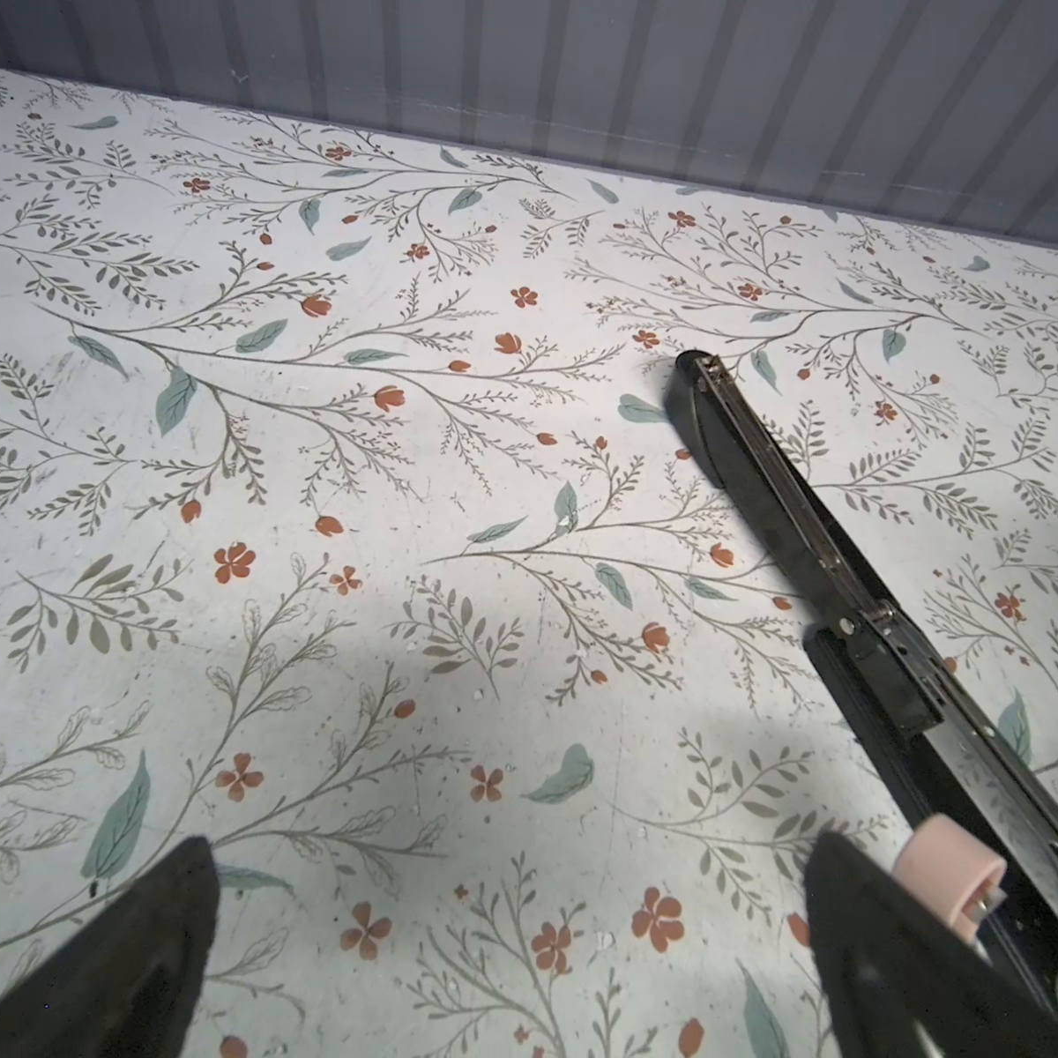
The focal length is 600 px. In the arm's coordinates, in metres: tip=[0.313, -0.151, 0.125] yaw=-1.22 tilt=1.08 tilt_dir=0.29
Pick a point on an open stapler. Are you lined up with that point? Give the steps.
Open stapler: at (852, 585)
Where the gripper would land if lowered straight down: (460, 921)
Offset right in the image ≈ 0.150 m
Offset up in the image ≈ 0.106 m
Image right, in the arm's axes = (cos(yaw), sin(yaw)) = (cos(-1.22), sin(-1.22)) = (0.344, -0.939)
Image up, in the arm's axes = (-sin(yaw), cos(yaw)) = (0.939, 0.344)
Move = offset right × image right + offset up × image up = 0.150 × (0.344, -0.939) + 0.106 × (0.939, 0.344) = (0.151, -0.104) m
Target = tip + move = (0.313, -0.151) + (0.151, -0.104) = (0.464, -0.255) m
Length of the move = √(0.151² + (-0.104)²) = 0.183 m
Lined up (within 0.02 m)? 0.183 ≥ 0.02, so no
